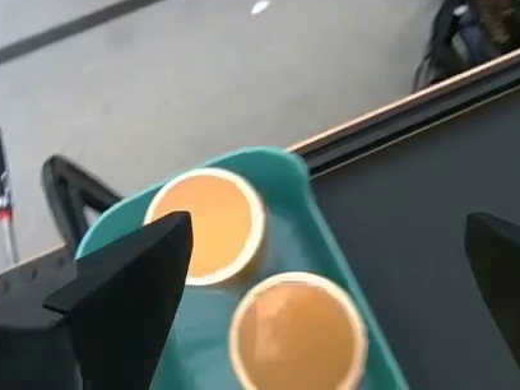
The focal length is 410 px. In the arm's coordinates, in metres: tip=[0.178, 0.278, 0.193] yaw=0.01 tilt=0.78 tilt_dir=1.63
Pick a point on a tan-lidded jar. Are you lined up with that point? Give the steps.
Tan-lidded jar: at (300, 337)
Going straight down, the gripper lands at: (322, 286)
Gap right in the picture: about -0.010 m
Gap up in the picture: about -0.022 m
Picture right, in the arm's axes = (cos(yaw), sin(yaw)) = (cos(0.01), sin(0.01)) = (1.000, 0.010)
Picture up, in the arm's axes = (-sin(yaw), cos(yaw)) = (-0.010, 1.000)
Move = gap right * picture right + gap up * picture up = -0.010 * (1.000, 0.010) + (-0.022) * (-0.010, 1.000) = (-0.010, -0.022) m
New position = tip + move = (0.178, 0.278) + (-0.010, -0.022) = (0.168, 0.256) m
Distance to move = sqrt((-0.010)^2 + (-0.022)^2) = 0.024 m
Lined up (within 0.02 m)? 0.024 >= 0.02, so no
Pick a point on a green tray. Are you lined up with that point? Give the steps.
Green tray: at (194, 368)
Going straight down, the gripper lands at: (322, 286)
Gap right in the picture: about -0.085 m
Gap up in the picture: about -0.038 m
Picture right, in the arm's axes = (cos(yaw), sin(yaw)) = (cos(0.01), sin(0.01)) = (1.000, 0.010)
Picture up, in the arm's axes = (-sin(yaw), cos(yaw)) = (-0.010, 1.000)
Move = gap right * picture right + gap up * picture up = -0.085 * (1.000, 0.010) + (-0.038) * (-0.010, 1.000) = (-0.085, -0.039) m
New position = tip + move = (0.178, 0.278) + (-0.085, -0.039) = (0.093, 0.239) m
Distance to move = sqrt((-0.085)^2 + (-0.039)^2) = 0.094 m
Lined up (within 0.02 m)? 0.094 >= 0.02, so no
